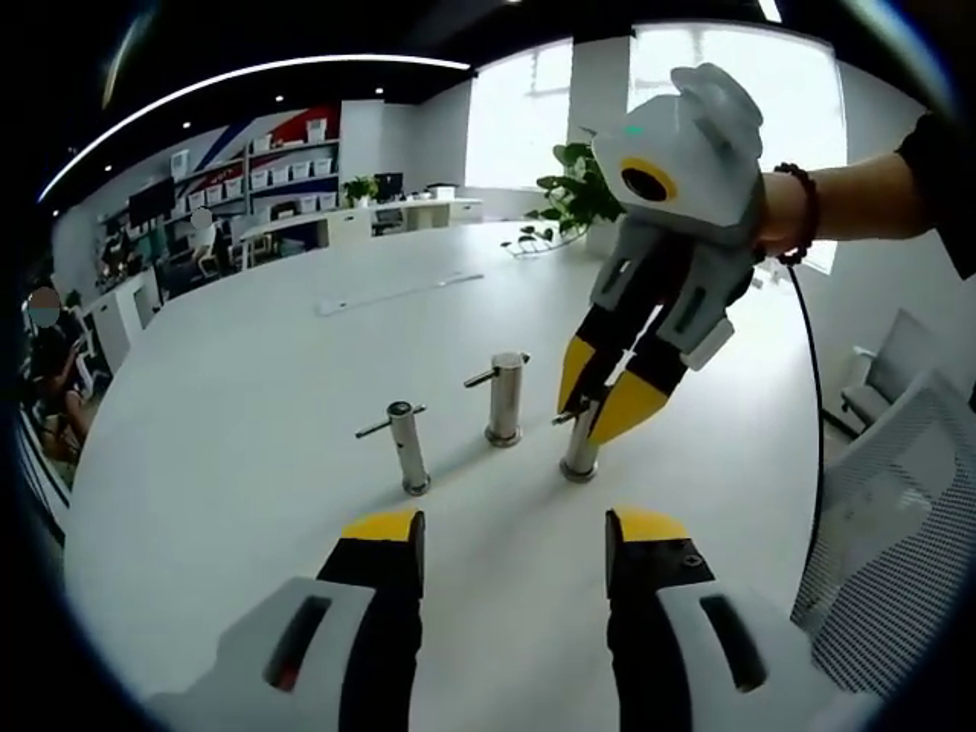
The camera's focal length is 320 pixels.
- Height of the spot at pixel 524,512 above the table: 0 mm
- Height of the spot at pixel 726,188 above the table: 185 mm
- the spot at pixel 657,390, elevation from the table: 84 mm
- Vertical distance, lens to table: 168 mm
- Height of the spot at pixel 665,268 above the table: 134 mm
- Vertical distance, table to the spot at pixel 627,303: 112 mm
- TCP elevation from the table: 57 mm
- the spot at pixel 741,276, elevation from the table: 147 mm
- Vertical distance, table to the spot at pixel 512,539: 0 mm
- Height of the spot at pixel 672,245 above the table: 148 mm
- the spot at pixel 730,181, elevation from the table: 189 mm
